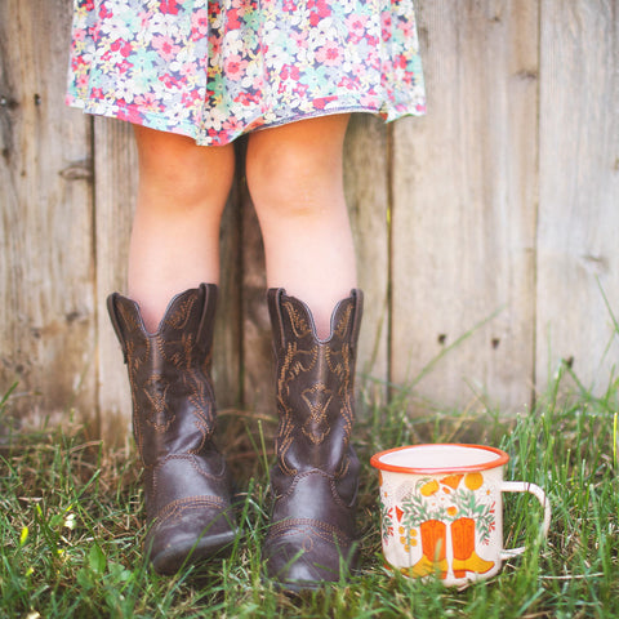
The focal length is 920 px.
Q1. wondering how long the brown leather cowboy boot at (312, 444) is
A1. roughly 25.0 centimeters

